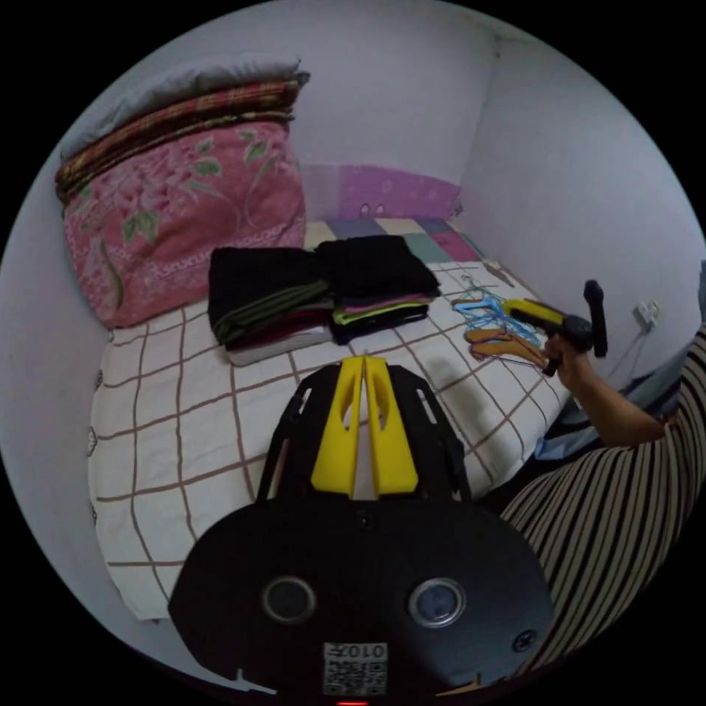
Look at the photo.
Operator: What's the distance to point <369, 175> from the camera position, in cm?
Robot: 123.4
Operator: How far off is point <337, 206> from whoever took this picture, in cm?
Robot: 136.2
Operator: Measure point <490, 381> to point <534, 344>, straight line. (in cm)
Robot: 54.6
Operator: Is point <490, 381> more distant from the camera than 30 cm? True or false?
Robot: true
